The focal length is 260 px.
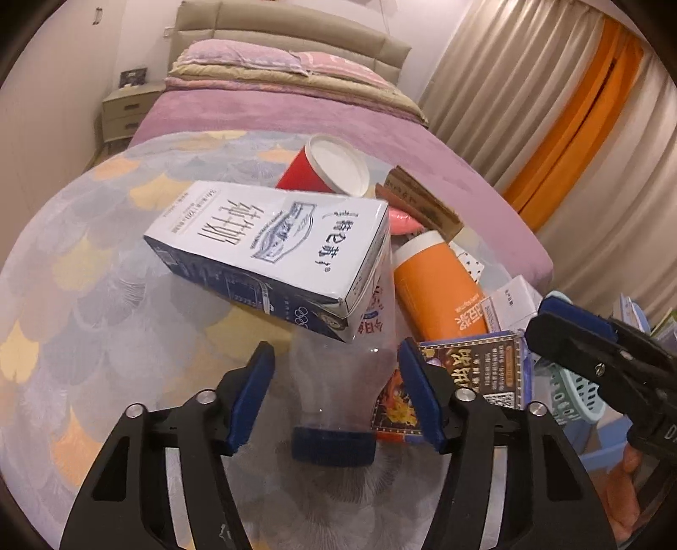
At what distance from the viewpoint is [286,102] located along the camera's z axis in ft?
3.21

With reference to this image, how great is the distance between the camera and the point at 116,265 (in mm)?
129

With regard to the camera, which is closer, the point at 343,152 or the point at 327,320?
the point at 327,320

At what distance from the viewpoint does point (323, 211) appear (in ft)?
0.36

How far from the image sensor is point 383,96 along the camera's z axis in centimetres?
135.2

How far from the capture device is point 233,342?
137 mm

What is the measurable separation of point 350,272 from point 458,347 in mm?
78

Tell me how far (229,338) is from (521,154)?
2.08m

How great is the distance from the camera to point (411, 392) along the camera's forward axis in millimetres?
92

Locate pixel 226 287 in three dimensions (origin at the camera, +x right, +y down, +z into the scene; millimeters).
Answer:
(-54, 3, 118)

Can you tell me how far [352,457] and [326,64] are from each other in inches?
67.61

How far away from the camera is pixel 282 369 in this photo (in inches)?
5.45

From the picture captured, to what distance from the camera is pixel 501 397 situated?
0.10 m

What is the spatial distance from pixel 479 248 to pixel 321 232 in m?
0.26

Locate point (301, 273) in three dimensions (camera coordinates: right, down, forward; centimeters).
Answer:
(-1.3, -0.3, 9.2)

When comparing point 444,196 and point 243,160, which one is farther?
point 444,196

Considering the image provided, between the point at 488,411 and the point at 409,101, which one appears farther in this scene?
the point at 409,101
